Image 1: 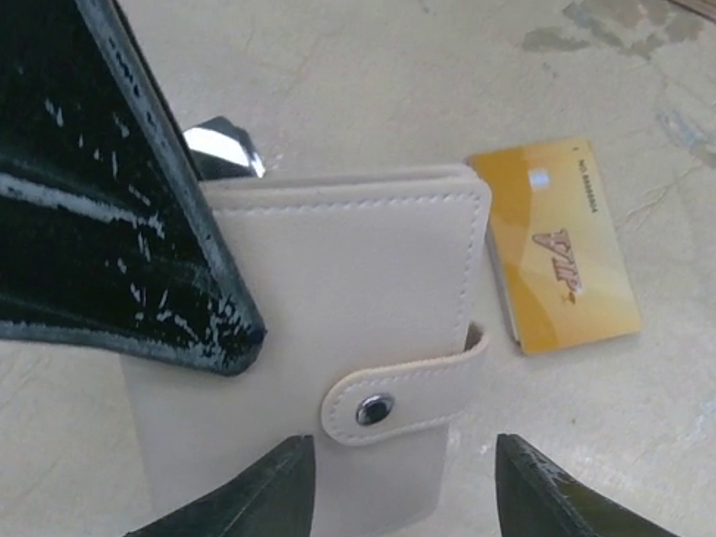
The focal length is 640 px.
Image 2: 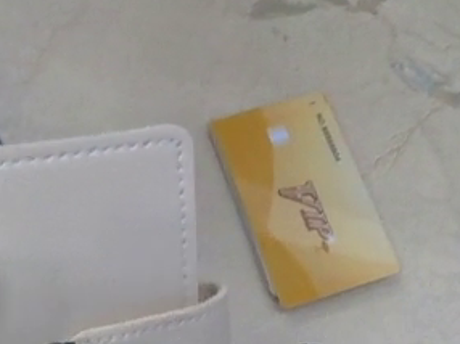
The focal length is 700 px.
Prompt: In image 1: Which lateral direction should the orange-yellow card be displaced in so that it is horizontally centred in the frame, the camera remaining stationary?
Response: left

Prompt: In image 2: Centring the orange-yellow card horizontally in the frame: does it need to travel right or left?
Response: left

